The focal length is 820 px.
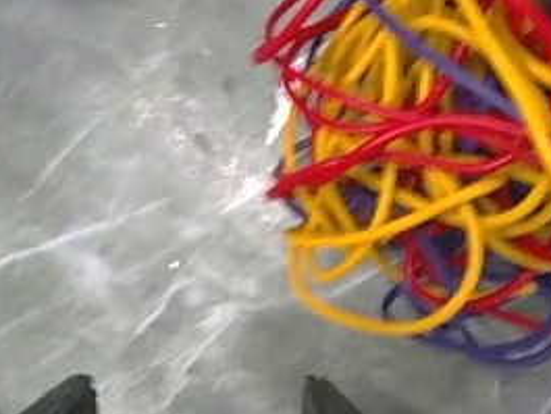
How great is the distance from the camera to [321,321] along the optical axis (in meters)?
0.18

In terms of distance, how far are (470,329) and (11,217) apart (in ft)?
0.37

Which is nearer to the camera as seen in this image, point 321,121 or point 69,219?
point 321,121

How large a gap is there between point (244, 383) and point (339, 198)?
0.205 ft

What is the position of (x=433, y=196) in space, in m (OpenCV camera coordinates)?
(0.024, -0.001, 0.127)

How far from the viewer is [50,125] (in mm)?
193

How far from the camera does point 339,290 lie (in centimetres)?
17.8

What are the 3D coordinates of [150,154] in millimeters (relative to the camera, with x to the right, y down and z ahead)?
(-29, -12, 187)

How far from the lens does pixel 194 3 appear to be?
18.2 centimetres

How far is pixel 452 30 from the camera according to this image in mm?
122

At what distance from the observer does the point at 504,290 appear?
141mm

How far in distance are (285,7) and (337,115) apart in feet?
0.11

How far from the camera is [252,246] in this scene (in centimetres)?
18.3

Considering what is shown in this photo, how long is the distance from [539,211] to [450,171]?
0.02 metres

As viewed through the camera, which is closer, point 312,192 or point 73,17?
point 312,192

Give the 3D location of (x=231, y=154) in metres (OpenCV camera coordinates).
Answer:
(-0.010, -0.011, 0.182)

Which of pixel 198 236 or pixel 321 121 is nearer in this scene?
pixel 321 121

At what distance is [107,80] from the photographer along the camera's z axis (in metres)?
0.19

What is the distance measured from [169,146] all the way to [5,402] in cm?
8.1

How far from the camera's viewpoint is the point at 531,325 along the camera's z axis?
0.16m

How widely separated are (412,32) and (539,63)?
0.060ft
